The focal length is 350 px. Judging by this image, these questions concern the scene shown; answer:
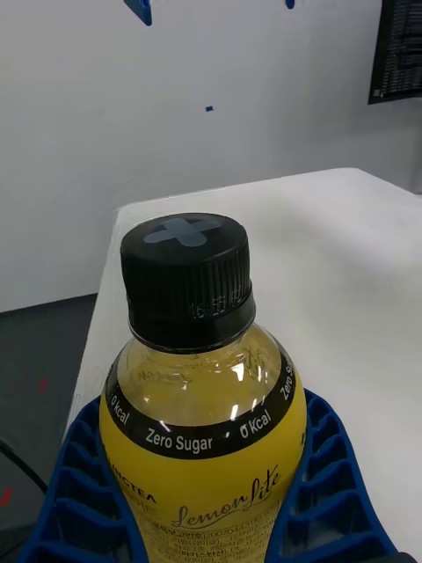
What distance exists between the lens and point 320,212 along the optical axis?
65.3 centimetres

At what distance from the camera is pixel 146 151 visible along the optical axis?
61.10 inches

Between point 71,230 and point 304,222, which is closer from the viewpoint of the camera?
point 304,222

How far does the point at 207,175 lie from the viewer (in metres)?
1.658

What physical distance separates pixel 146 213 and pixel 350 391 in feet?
1.912

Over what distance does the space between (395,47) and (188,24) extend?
77.3cm

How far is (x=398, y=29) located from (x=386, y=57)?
8.3cm

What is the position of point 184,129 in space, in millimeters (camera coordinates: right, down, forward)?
(-105, -689, 1536)

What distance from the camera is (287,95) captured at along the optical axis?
1539 mm

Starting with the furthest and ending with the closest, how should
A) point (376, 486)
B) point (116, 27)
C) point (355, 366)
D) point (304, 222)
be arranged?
point (116, 27) > point (304, 222) > point (355, 366) > point (376, 486)

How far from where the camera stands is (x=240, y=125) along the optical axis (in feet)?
5.147

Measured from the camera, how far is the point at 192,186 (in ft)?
5.480

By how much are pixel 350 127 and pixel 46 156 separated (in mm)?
1418

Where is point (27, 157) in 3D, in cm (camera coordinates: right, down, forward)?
(-77.3, -54.3, 147.1)

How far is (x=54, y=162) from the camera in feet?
4.926

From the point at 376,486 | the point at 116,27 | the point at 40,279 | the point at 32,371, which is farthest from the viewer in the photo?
the point at 40,279

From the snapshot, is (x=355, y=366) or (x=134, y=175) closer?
(x=355, y=366)

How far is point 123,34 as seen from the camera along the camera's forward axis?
132.0 cm

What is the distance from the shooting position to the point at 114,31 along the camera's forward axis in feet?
4.293

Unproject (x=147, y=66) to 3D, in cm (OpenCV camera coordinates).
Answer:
(-24.5, -88.2, 138.6)

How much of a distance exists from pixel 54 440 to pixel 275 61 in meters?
1.719

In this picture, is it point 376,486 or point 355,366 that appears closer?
point 376,486

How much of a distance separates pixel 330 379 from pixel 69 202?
1559mm
